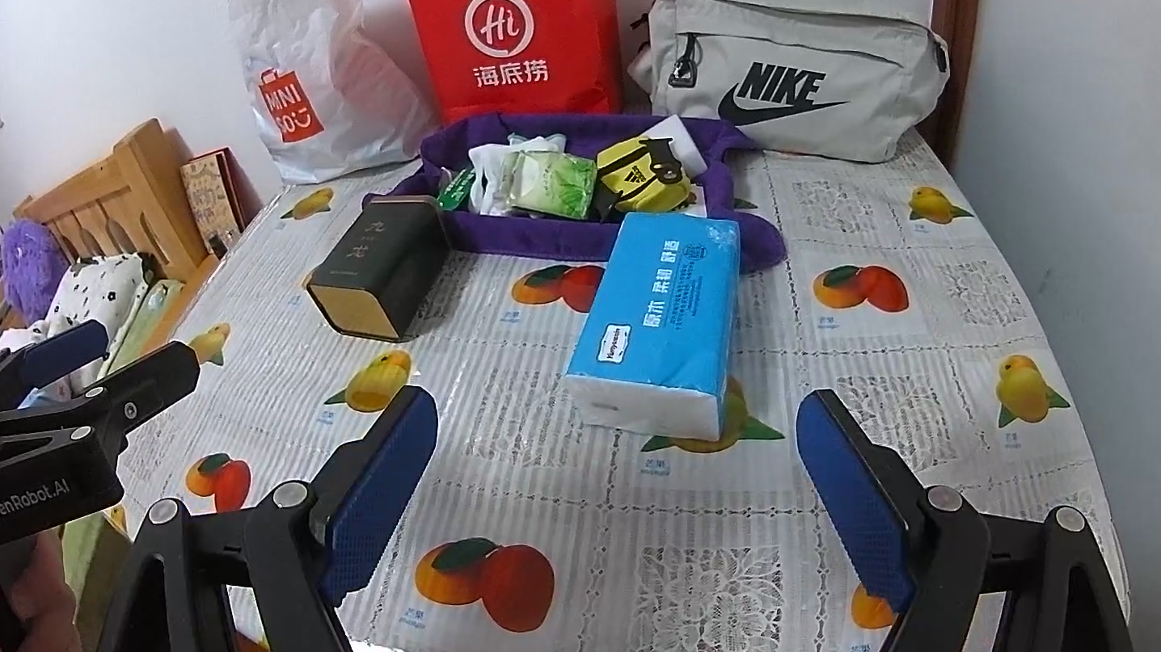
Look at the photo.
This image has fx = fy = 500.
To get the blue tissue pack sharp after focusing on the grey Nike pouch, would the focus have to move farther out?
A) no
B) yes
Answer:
A
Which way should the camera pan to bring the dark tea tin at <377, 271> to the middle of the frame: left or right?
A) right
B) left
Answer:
B
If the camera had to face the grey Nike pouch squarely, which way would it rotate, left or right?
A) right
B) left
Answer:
A
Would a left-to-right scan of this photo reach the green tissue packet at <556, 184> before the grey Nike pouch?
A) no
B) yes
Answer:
B
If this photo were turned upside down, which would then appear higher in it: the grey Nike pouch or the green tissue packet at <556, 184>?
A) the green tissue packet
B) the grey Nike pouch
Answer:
A
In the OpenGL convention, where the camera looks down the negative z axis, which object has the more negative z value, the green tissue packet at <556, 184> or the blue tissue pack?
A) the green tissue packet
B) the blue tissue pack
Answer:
A
